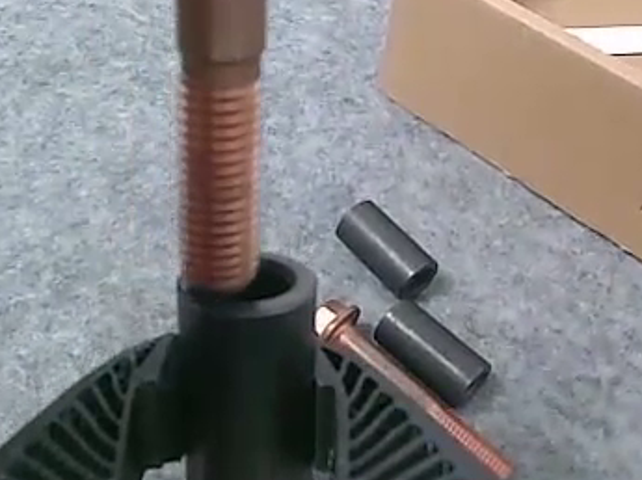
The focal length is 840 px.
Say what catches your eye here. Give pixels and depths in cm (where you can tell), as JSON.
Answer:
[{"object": "black sleeve", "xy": [248, 343], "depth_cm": 10.7}, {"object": "loose bolt", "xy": [415, 400]}]

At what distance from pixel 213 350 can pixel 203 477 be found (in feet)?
0.07

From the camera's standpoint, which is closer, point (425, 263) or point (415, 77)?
point (425, 263)

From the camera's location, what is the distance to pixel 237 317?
0.11m

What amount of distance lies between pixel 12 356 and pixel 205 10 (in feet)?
0.65

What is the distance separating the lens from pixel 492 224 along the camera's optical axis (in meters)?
0.32

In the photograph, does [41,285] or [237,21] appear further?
[41,285]

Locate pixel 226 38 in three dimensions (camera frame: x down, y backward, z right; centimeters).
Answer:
(-2.5, -10.2, -1.2)

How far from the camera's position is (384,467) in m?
0.10

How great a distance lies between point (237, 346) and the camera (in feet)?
0.35

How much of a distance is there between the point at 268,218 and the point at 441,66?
0.09m

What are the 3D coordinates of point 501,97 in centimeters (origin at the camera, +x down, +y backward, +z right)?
(-5.2, -30.9, 6.6)

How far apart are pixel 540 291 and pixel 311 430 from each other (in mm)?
198

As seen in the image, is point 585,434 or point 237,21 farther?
point 585,434

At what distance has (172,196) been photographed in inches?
12.28

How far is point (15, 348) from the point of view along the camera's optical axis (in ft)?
0.88

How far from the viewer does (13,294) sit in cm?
28.1

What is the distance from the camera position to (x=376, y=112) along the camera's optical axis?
0.35 meters
